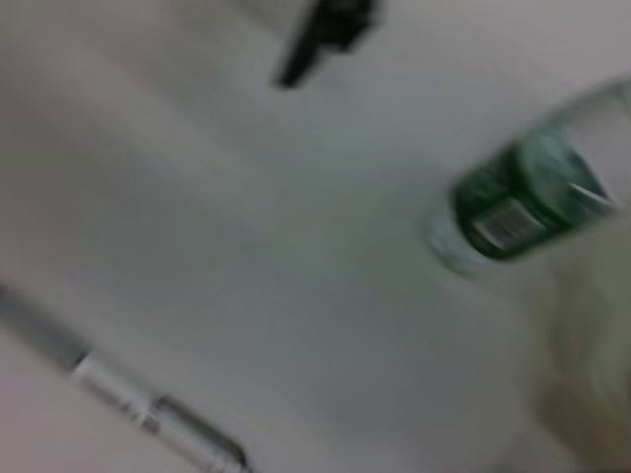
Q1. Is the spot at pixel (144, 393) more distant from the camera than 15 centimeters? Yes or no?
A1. Yes.

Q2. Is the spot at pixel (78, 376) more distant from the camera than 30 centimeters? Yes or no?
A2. No.

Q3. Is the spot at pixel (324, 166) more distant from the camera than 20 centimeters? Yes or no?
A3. Yes.

